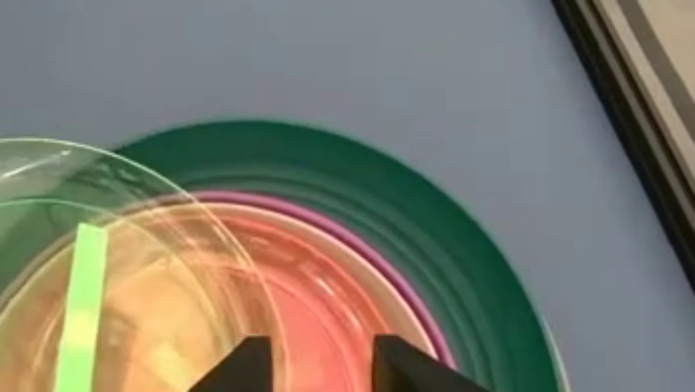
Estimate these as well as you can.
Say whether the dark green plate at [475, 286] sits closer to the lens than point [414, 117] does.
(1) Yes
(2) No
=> (1) Yes
